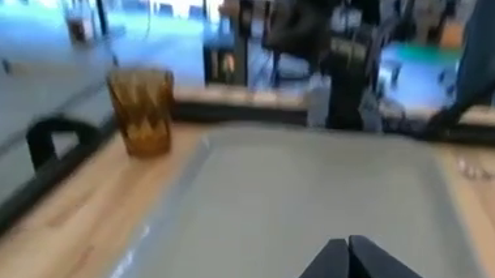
Query: How far left or right of the fingertips is the tray @ (303, 218)?
Result: 0.6 inches left
Query: Given the gripper's current pointing direction, how far ahead of the fingertips is the tray @ (303, 218)?
Result: ~14.8 inches
